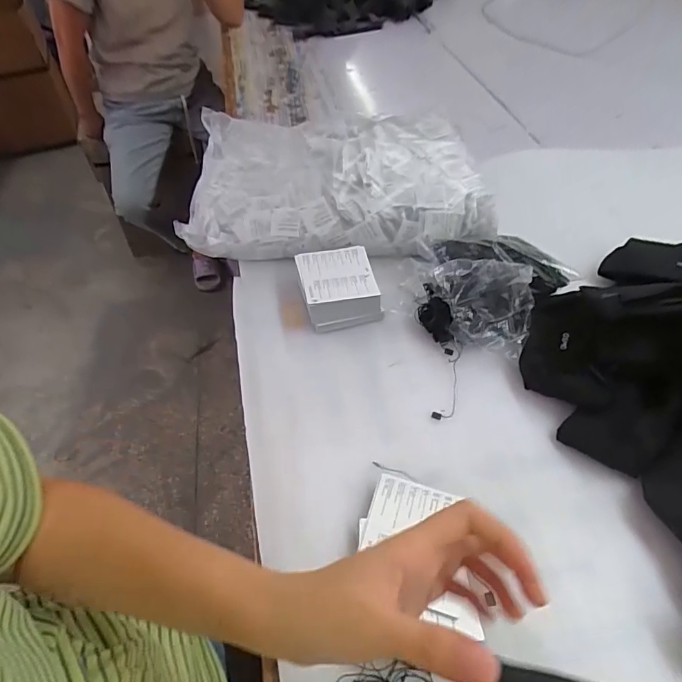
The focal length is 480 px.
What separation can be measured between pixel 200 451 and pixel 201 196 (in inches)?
33.71

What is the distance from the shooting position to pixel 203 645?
1.302 feet

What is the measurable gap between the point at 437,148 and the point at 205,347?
1147mm

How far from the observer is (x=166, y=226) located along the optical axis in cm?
146.8

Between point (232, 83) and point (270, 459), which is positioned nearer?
point (270, 459)

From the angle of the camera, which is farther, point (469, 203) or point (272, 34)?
point (272, 34)

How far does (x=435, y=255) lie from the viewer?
62.7 cm

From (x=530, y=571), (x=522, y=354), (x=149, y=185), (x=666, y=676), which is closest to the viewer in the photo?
(x=530, y=571)

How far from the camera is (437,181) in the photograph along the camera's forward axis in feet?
2.205

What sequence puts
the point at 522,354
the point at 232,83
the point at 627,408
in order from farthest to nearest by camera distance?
the point at 232,83
the point at 522,354
the point at 627,408

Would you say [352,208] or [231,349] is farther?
[231,349]

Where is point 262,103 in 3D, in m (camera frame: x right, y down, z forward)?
(-0.183, -0.555, 1.116)

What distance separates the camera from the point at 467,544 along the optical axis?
0.852 feet

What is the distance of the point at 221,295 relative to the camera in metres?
1.800

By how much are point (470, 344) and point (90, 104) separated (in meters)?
1.465

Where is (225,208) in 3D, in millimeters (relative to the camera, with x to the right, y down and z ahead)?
(-165, -189, 683)

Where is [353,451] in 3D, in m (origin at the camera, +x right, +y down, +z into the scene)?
(0.013, 0.116, 0.505)

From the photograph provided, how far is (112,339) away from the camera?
191.1 centimetres

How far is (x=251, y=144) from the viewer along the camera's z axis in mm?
732

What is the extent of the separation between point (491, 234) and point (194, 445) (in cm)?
106.1

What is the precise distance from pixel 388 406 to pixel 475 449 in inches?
4.04

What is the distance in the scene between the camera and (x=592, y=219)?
0.762 m

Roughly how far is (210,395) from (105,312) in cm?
73.0
